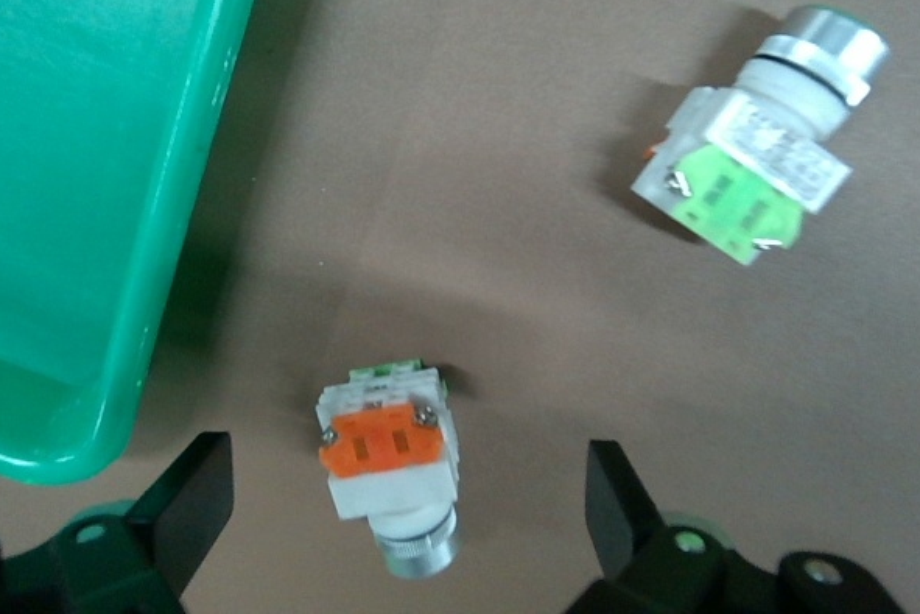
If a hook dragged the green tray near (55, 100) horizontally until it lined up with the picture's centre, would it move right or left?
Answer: right
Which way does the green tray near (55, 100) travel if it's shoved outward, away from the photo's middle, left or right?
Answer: left
